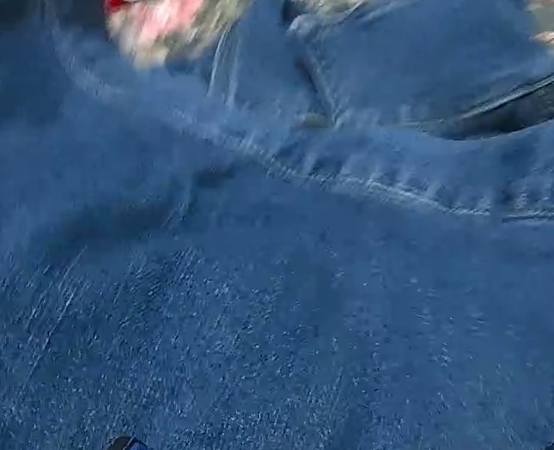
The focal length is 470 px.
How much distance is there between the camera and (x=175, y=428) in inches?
4.59

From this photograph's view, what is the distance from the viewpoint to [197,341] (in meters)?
0.132

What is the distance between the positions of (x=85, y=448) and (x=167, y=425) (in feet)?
0.083

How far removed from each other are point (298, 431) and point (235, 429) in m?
0.017

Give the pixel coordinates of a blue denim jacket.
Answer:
[344,306]

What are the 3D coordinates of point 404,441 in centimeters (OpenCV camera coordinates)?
(3.2, 5.5, 10.7)

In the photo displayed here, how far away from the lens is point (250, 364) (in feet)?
0.416

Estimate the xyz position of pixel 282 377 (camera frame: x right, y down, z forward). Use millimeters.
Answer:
(1, 41, 124)

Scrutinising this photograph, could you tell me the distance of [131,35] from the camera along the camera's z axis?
30.0 centimetres

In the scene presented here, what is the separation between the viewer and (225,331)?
0.134 meters

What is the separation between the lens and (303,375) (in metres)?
0.123

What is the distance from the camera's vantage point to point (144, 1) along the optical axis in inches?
13.99

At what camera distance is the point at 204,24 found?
0.977ft

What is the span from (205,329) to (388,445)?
0.062m
